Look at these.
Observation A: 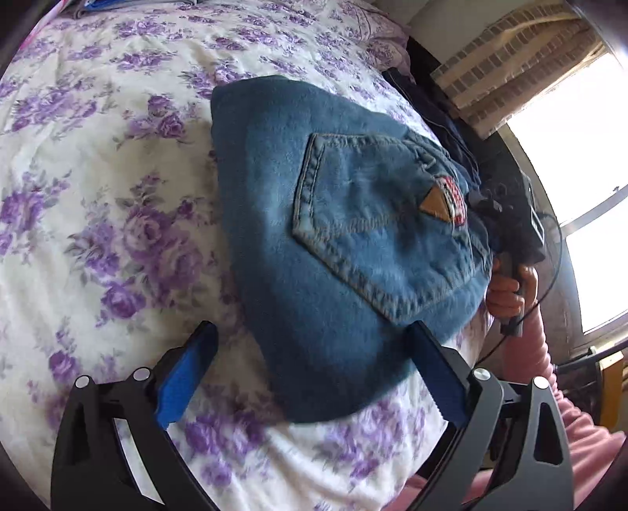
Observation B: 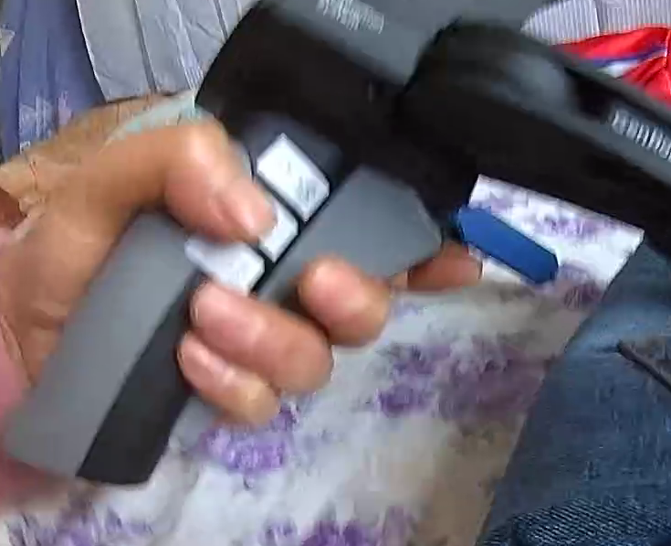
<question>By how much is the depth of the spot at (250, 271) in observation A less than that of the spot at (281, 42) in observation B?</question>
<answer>2.8 centimetres</answer>
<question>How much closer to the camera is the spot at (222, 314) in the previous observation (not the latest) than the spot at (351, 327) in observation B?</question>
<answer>5.0 centimetres</answer>
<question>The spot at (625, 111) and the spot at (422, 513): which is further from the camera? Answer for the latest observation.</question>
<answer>The spot at (422, 513)</answer>
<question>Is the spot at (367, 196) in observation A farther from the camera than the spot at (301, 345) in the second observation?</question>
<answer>No</answer>
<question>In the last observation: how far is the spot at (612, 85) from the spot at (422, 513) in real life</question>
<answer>12.6 centimetres</answer>
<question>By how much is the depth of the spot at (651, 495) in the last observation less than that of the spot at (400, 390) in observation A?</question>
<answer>3.6 centimetres</answer>
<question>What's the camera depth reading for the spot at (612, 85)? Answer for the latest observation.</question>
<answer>11.0 centimetres</answer>
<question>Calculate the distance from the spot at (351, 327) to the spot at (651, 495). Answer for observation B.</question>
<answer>8.6 centimetres</answer>
